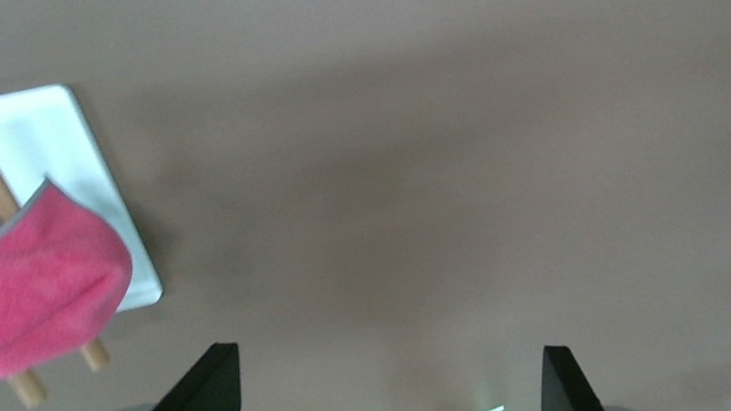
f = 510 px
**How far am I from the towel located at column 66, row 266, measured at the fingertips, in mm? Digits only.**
363

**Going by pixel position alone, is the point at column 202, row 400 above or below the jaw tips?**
below

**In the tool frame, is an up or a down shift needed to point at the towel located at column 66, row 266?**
down

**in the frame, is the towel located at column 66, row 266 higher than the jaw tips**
yes

